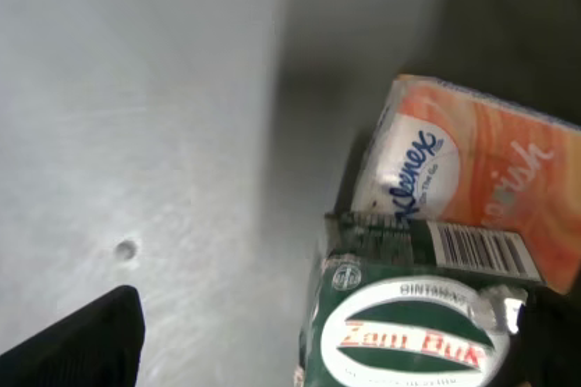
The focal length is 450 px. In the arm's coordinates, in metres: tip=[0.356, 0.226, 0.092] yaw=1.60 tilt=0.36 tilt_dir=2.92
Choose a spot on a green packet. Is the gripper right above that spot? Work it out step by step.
Green packet: at (418, 284)
Spot straight below the gripper: (314, 261)
Gap right in the picture ≈ 0.028 m
Gap up in the picture ≈ -0.006 m
Picture right, in the arm's axes = (cos(yaw), sin(yaw)) = (cos(1.60), sin(1.60)) = (-0.029, 1.000)
Picture up, in the arm's axes = (-sin(yaw), cos(yaw)) = (-1.000, -0.029)
Move = gap right × picture right + gap up × picture up = 0.028 × (-0.029, 1.000) + (-0.006) × (-1.000, -0.029) = (0.005, 0.028) m
Target = tip + move = (0.356, 0.226) + (0.005, 0.028) = (0.361, 0.254) m
Length of the move = √(0.005² + 0.028²) = 0.028 m
Lined up (within 0.02 m)? 0.028 ≥ 0.02, so no
